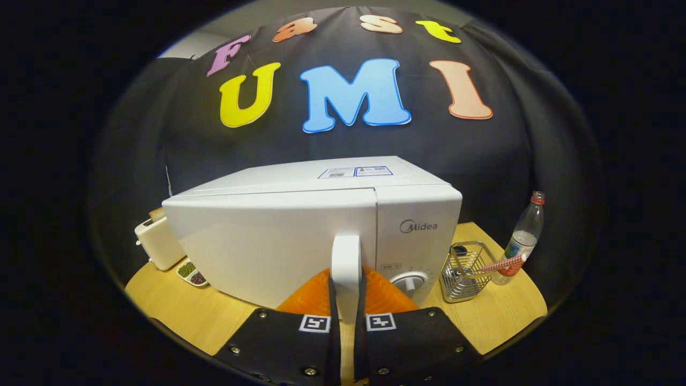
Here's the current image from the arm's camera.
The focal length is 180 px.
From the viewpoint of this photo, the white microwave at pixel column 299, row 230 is 127 millimetres away.
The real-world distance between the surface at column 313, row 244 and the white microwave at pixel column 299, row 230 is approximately 16 millimetres.
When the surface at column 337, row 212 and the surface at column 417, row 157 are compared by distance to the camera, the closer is the surface at column 337, row 212.
